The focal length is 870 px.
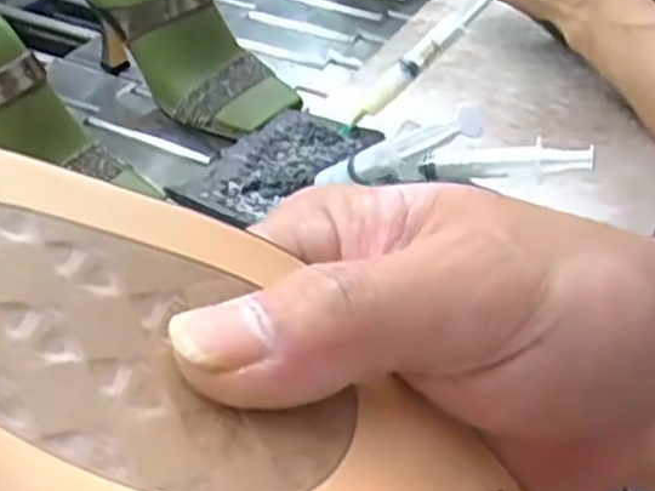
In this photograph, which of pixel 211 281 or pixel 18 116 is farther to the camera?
pixel 18 116

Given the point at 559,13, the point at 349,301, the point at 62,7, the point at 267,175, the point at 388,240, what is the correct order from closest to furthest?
the point at 349,301 → the point at 388,240 → the point at 267,175 → the point at 559,13 → the point at 62,7

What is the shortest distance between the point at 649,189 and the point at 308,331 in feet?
1.535

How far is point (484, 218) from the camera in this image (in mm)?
186

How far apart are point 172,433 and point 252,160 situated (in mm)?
384

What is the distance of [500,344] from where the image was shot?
17.3 cm

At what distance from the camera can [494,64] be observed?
71.3 centimetres

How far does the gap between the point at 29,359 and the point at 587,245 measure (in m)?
0.117

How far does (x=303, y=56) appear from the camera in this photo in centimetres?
85.2

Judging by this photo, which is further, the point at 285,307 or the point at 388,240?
the point at 388,240

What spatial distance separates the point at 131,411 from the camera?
0.149 metres

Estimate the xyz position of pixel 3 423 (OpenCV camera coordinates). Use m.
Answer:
(-0.050, 0.028, 0.134)

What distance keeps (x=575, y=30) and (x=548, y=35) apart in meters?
0.084

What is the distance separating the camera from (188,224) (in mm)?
182

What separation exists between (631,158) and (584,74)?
0.436ft

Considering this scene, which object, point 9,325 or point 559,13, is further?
point 559,13

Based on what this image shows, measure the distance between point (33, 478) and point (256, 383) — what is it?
42mm

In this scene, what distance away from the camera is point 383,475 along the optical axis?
0.168 metres

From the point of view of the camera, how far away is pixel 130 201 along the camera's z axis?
178 millimetres

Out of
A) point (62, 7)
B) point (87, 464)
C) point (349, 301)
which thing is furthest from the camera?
point (62, 7)

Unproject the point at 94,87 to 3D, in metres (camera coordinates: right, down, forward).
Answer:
(-0.217, -0.146, 0.795)

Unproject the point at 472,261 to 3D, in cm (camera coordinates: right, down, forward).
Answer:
(2.9, 0.3, 17.4)

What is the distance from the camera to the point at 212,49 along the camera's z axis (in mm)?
699
